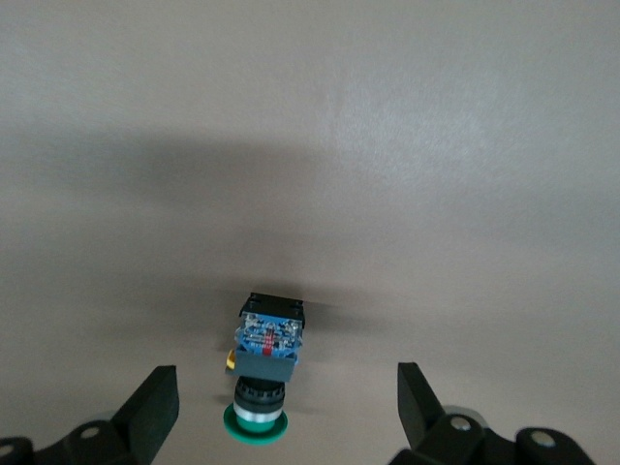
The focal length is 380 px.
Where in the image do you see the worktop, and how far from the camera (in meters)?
[387,146], 0.206 meters

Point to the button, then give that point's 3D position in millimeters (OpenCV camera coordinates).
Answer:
(264, 363), at (-25, 68, 196)

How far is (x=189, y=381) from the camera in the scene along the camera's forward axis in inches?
9.33

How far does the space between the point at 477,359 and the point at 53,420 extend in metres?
0.28

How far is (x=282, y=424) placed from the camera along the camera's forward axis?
0.737 ft

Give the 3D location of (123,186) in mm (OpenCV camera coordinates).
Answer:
(-107, -27, 211)

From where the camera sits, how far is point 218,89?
200mm

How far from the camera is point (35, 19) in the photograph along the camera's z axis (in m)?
0.19

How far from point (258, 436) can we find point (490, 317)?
0.15 meters

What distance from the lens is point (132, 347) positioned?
0.23m

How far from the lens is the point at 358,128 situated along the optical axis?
0.669ft

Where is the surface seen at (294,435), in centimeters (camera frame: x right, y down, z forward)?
(-1.2, 13.3, 24.6)

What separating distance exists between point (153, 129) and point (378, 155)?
0.407 feet

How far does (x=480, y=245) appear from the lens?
0.22 m

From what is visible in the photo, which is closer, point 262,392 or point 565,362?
point 262,392

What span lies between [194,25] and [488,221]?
0.19 metres

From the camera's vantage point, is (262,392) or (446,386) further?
(446,386)

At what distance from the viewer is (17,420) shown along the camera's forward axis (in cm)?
24.3

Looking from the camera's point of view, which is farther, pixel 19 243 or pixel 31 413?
pixel 31 413
